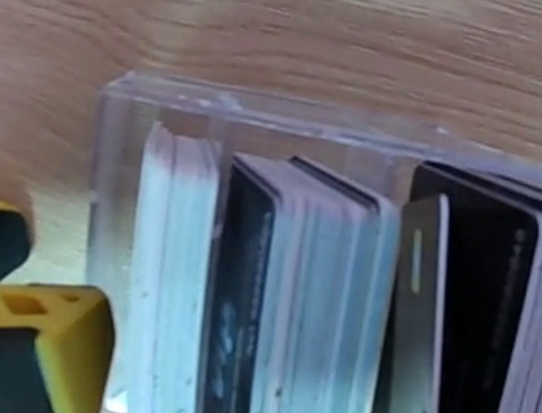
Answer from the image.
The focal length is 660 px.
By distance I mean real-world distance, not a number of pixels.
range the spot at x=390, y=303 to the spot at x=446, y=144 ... 6.9 centimetres
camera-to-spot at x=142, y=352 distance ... 13.2 centimetres
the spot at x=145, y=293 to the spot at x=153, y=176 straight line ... 2.3 centimetres
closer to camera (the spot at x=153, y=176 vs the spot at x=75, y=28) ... the spot at x=153, y=176
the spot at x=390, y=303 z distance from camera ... 11.3 centimetres
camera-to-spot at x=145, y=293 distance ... 12.9 centimetres
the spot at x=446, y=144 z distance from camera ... 16.8 centimetres
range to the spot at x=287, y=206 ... 11.1 centimetres
